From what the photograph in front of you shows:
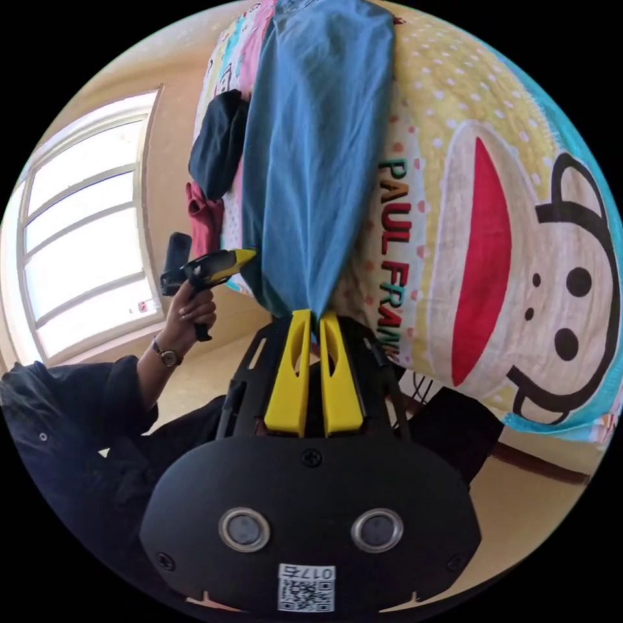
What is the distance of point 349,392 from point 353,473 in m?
0.033

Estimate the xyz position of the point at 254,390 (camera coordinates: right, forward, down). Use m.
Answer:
(-0.023, 0.070, 0.030)

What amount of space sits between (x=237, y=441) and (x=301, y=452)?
2.1 centimetres

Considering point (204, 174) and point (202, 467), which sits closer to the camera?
point (202, 467)

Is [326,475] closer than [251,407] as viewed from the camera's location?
Yes

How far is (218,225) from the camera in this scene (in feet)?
1.221

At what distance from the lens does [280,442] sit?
48 millimetres

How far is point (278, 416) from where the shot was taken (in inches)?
2.42

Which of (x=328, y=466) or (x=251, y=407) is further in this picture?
(x=251, y=407)

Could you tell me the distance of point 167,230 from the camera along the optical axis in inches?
33.20

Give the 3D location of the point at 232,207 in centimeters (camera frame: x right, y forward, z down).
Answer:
(-15.4, 30.5, -21.9)

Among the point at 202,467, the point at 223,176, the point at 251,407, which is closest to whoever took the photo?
the point at 202,467

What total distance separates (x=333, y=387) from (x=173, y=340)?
27.6cm

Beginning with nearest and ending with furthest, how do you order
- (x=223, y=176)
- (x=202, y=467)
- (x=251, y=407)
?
(x=202, y=467), (x=251, y=407), (x=223, y=176)

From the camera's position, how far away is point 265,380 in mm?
74

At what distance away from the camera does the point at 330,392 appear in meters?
0.070

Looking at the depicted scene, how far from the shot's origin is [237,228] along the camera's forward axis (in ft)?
0.998

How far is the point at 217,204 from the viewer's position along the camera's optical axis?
33.3cm

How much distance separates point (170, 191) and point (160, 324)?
90.1 cm

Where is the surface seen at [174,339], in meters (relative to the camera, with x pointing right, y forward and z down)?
(-0.209, 0.237, 0.032)

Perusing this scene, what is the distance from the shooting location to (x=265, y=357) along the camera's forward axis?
0.280ft

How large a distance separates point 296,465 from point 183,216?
4.382ft

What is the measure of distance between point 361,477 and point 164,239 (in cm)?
133.4
